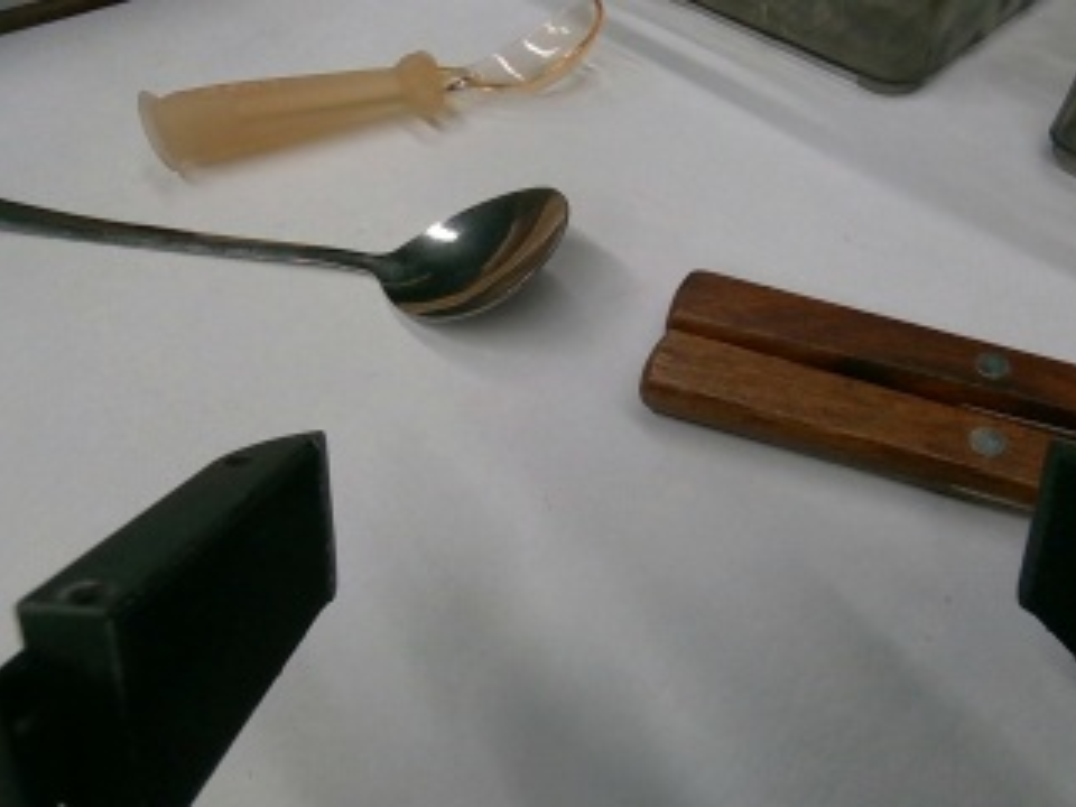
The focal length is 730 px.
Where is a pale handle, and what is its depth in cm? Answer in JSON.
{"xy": [223, 122], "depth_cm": 19.4}
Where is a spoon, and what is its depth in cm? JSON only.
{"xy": [469, 260], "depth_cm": 15.3}
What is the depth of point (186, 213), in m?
0.192
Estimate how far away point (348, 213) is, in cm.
18.6
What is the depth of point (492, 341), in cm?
15.8
